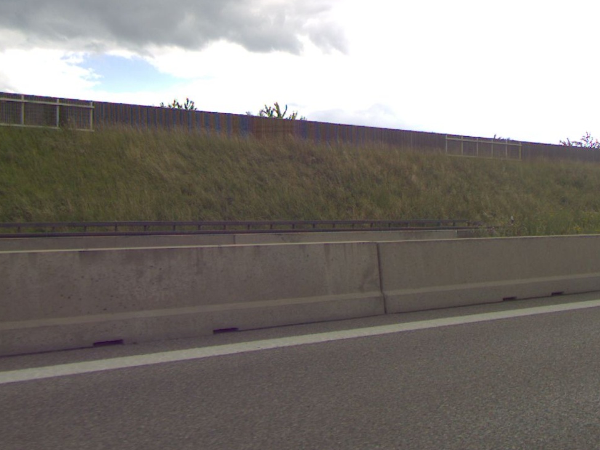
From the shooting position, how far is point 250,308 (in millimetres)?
6752

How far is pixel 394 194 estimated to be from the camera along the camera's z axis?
42.5 meters

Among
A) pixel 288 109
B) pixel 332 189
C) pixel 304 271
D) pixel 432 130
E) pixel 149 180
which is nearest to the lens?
pixel 304 271

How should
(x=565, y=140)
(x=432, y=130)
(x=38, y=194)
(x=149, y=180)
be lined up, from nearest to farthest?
(x=38, y=194) → (x=149, y=180) → (x=432, y=130) → (x=565, y=140)

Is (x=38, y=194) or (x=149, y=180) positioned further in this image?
(x=149, y=180)

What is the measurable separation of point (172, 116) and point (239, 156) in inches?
219

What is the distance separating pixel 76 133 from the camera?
3459 cm

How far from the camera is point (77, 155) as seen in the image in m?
32.8

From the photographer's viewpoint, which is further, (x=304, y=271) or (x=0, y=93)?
(x=0, y=93)

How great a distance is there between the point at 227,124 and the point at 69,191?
15107mm

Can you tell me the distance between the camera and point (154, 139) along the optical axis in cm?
3722

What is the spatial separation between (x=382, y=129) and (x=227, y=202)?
2117cm

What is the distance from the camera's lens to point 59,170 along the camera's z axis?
3142cm

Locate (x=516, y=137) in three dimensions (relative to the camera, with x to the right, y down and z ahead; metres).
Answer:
(21.01, -8.31, 61.05)

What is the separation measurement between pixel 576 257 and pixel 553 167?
2128 inches

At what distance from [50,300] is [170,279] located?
123cm

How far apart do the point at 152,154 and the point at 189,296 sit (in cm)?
3022

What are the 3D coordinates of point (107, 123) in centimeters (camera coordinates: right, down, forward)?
(-1206, -610, 3670)

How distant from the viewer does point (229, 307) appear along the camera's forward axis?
6.64m

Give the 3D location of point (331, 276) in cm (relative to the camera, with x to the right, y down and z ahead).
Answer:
(37, 60, 754)

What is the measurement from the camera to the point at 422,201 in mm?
43476

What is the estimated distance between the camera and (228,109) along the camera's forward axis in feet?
139

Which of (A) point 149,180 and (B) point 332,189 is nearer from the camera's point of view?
(A) point 149,180
